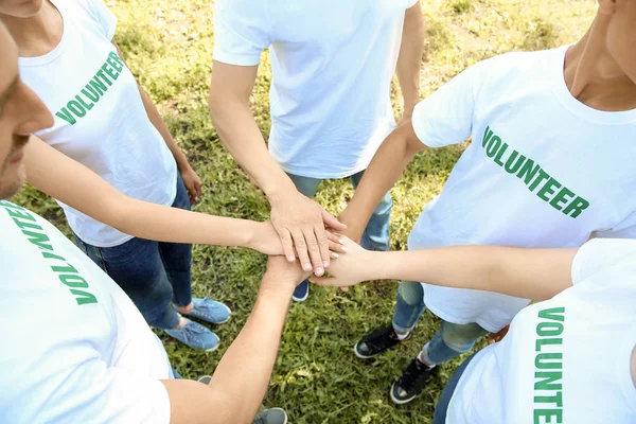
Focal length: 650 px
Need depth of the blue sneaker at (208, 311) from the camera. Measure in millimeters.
Approx. 2477 mm.
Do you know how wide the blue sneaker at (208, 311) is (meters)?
Approx. 0.09 m.
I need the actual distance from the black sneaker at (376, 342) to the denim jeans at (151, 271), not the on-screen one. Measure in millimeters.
Approx. 905 mm.
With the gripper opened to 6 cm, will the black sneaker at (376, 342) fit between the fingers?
No.
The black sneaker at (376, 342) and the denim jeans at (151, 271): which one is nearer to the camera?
The denim jeans.
